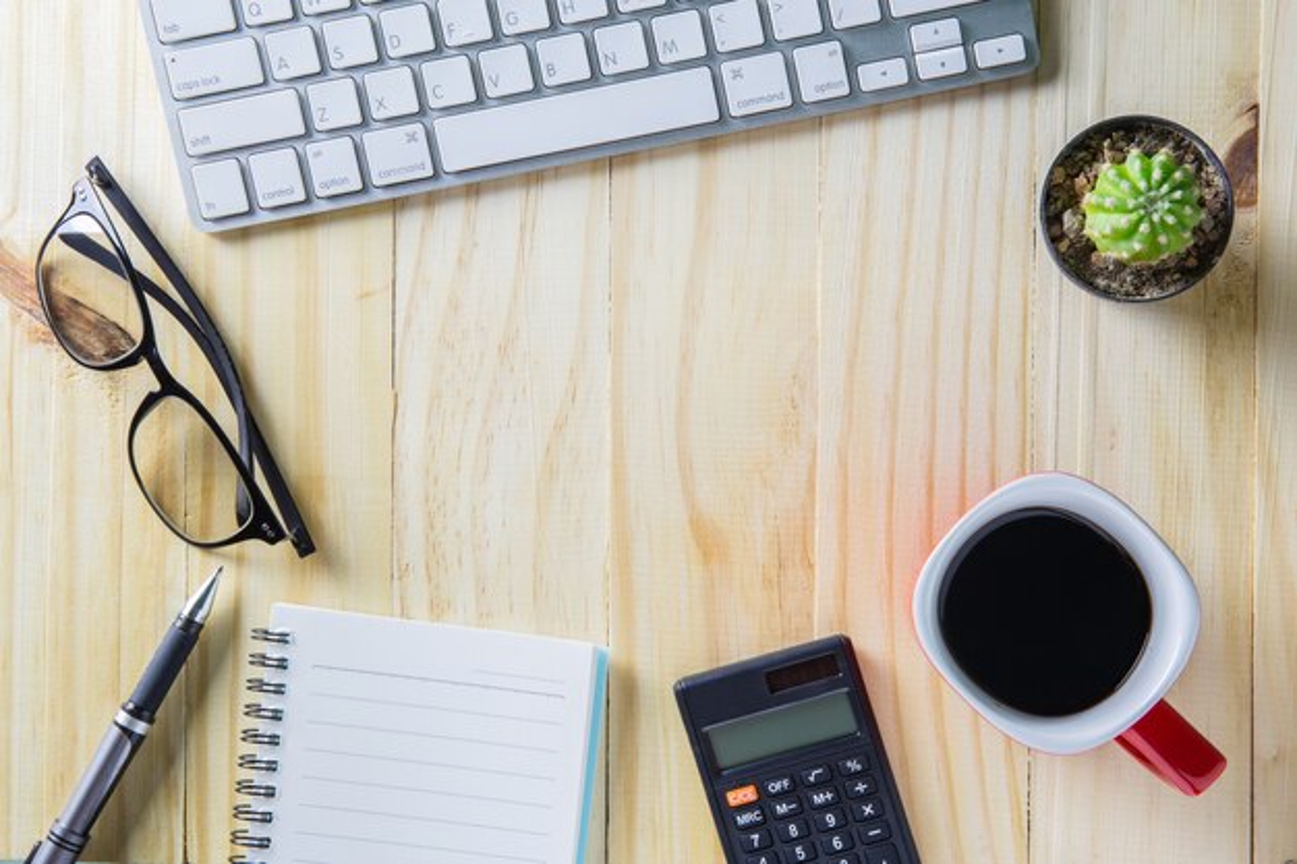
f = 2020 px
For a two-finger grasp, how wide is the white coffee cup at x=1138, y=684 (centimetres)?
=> 7.3 centimeters
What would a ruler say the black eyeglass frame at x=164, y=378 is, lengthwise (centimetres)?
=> 13.9 centimeters
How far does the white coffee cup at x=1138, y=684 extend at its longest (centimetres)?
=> 10.5 centimeters
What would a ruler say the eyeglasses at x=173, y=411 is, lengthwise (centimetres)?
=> 14.1 centimeters
